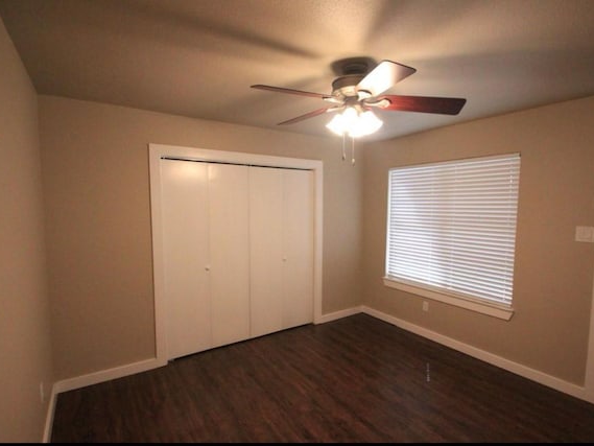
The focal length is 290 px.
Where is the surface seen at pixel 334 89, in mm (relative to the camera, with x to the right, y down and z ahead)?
(224, -790, 1729)

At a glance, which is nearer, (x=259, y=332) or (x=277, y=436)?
(x=277, y=436)

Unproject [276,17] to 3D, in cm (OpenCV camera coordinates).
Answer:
(-9, -89, 128)

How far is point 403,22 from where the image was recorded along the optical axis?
4.24 feet

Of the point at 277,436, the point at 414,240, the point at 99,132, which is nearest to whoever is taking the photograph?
the point at 277,436

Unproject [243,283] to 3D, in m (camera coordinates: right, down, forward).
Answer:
(-0.57, 0.65, 3.16)

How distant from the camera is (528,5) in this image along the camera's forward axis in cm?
116

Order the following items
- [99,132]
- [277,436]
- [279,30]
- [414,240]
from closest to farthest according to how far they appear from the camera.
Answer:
[279,30] < [277,436] < [99,132] < [414,240]

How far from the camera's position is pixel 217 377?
2.50 metres

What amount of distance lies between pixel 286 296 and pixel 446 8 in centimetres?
293

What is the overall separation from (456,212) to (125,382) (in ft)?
11.1

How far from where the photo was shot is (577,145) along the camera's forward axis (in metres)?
2.17

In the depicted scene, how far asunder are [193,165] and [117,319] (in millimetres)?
1485

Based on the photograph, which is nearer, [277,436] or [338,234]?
[277,436]

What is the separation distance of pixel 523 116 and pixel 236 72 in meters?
2.37

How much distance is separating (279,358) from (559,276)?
247cm

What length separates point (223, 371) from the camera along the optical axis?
2.60m

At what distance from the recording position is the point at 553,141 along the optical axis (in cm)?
228

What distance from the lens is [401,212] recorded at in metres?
3.53

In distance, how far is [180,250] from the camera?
2781 millimetres

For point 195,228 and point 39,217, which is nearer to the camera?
point 39,217

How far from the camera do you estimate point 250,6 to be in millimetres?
1209

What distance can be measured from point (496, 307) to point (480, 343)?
401mm
